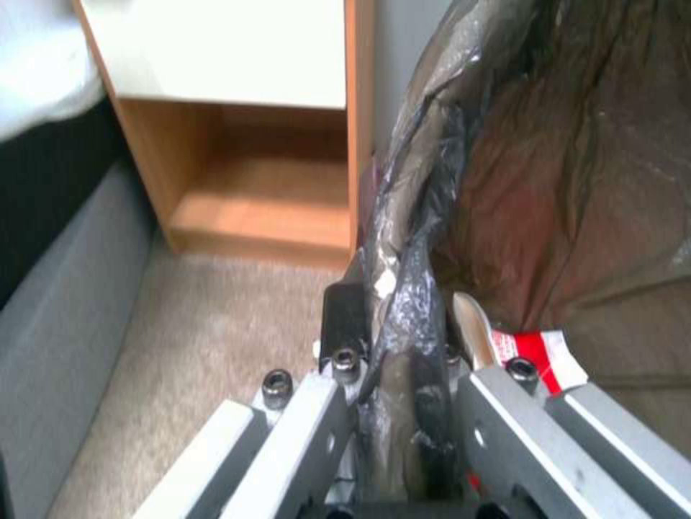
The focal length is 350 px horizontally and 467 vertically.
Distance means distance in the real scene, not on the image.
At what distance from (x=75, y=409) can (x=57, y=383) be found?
0.051 meters

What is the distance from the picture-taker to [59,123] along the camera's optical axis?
503 mm

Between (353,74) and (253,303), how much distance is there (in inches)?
15.42

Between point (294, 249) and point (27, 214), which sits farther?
point (294, 249)

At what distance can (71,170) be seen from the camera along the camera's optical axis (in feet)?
1.761

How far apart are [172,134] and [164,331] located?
11.73 inches

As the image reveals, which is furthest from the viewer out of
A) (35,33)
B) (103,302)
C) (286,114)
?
(286,114)

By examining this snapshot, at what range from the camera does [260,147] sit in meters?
0.867

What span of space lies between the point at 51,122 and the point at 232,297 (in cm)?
35.4

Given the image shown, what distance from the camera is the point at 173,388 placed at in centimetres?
61.2

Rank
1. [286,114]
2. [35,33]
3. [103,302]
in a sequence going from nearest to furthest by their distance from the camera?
1. [35,33]
2. [103,302]
3. [286,114]

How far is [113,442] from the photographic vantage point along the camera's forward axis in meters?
0.561

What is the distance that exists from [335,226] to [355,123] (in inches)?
8.47

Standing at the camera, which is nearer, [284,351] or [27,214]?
[27,214]

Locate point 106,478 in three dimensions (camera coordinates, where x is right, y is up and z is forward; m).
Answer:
(-0.366, -0.251, 0.532)

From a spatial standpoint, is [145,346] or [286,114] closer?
[145,346]

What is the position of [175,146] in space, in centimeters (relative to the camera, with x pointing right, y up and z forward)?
(-35.3, 17.9, 72.8)

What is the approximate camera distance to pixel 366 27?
57.3cm

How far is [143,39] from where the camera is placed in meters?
0.492

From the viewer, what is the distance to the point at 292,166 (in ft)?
2.702

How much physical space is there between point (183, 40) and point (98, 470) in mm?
504

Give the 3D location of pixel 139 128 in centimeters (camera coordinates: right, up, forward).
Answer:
(-36.8, 17.9, 62.5)

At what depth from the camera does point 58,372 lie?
0.509 m
